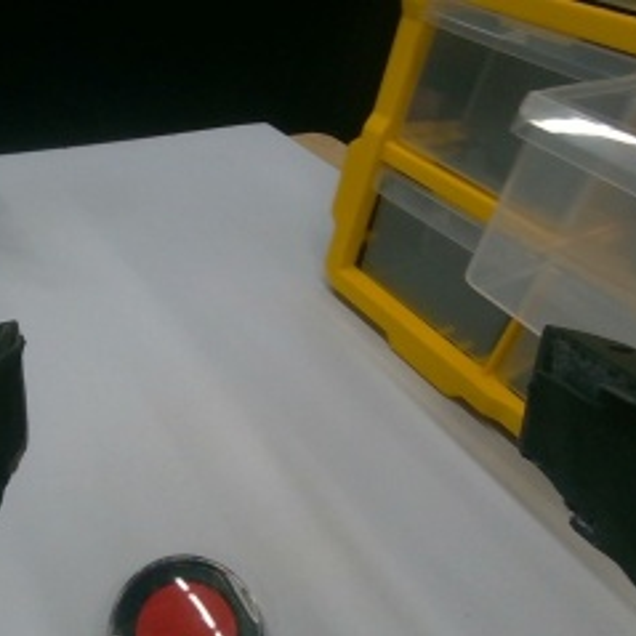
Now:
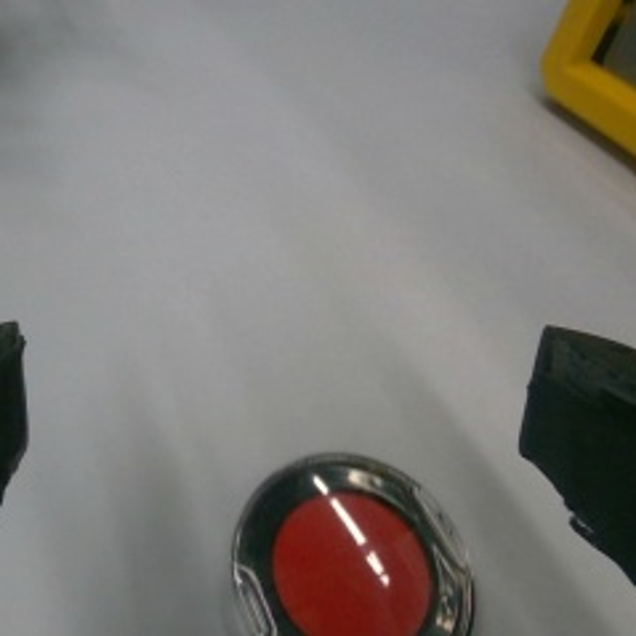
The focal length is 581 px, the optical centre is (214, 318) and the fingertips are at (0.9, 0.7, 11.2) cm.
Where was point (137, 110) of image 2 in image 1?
[35, 297]
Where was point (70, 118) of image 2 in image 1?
out of view
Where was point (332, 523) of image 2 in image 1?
[177, 603]
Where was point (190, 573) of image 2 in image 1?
out of view
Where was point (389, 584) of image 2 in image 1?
out of view
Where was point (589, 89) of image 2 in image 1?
[353, 284]
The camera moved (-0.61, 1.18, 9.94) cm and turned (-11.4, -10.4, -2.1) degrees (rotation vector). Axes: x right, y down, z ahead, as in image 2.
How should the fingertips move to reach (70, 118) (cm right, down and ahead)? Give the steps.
Match in image 1: out of view, so can't triangulate
Depth ~ 28.2 cm
Right of the camera = (x - centre x) * depth / focal length = (70 - 214) * 28.2 / 581 = -7.0 cm
Down from the camera = (y - centre y) * depth / focal length = (118 - 318) * 28.2 / 581 = -9.7 cm
Offset = (right, down, depth) - fingertips = (-7.0, -9.7, 28.2) - (0.9, 0.7, 11.2) = (-7.9, -10.4, 17.0) cm
If I closed now, would that point be between the fingertips? no
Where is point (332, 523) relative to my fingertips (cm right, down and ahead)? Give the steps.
Match in image 1: (177, 603)
Lens distortion: small
Corrected for the turn = (177, 603) rotated by (11.4, 10.4, 2.1) degrees = (274, 472)
Parallax in x = 274 - 332 = -58 px
Pixels from centre = 274 - 214 = 60 px
Depth = (focal length * move right - pixels from centre * move ahead) / parallax = (581 * (-0.61) - 60 * 9.94) / (-58) = (-354.41 - 596.4) / (-58) = -950.81 / (-58) = 16.4 cm
Right of the camera = (x - centre x) * depth / focal length = (332 - 214) * 16.4 / 581 = 3.3 cm
Down from the camera = (y - centre y) * depth / focal length = (523 - 318) * 16.4 / 581 = 5.8 cm
Offset = (right, down, depth) - fingertips = (3.3, 5.8, 16.4) - (0.9, 0.7, 11.2) = (2.4, 5.1, 5.2) cm
If I closed now, would that point be between the fingertips? no
